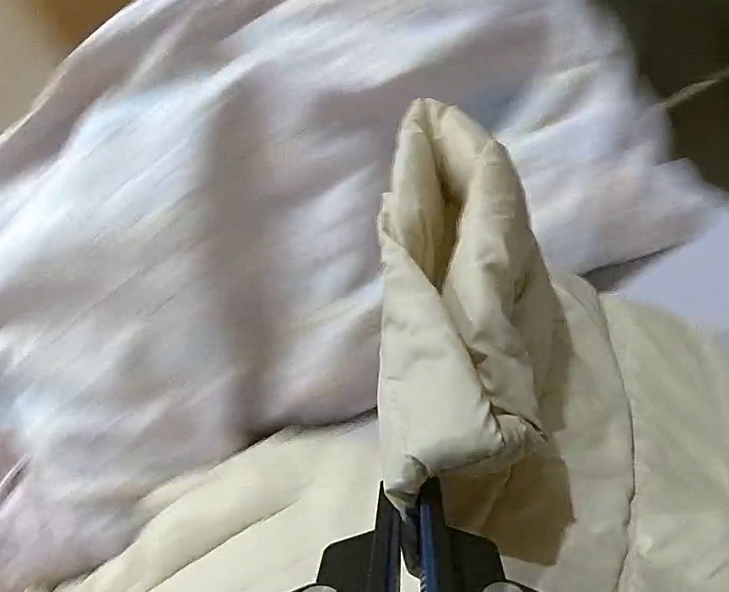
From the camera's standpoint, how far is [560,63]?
378 millimetres

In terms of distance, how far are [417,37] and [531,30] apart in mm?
101

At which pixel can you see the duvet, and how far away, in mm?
(157,195), 330 mm

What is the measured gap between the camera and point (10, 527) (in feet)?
1.260

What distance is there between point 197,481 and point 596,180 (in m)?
0.373

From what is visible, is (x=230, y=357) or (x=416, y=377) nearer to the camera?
(x=416, y=377)

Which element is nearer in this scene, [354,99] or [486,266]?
[486,266]

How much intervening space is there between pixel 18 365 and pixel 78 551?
185mm

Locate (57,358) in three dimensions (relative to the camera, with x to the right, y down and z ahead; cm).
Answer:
(-24.8, 4.2, 36.6)

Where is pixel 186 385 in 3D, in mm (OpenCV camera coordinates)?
(-132, 63, 366)

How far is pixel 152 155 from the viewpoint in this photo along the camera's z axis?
13.29 inches

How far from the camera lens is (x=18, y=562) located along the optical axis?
1.239ft

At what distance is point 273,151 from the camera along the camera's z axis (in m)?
0.336

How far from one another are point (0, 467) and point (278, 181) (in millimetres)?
391

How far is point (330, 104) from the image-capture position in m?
0.331

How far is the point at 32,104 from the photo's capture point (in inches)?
15.60

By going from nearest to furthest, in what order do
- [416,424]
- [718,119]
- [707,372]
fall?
1. [416,424]
2. [707,372]
3. [718,119]

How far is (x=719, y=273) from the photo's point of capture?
0.318 m
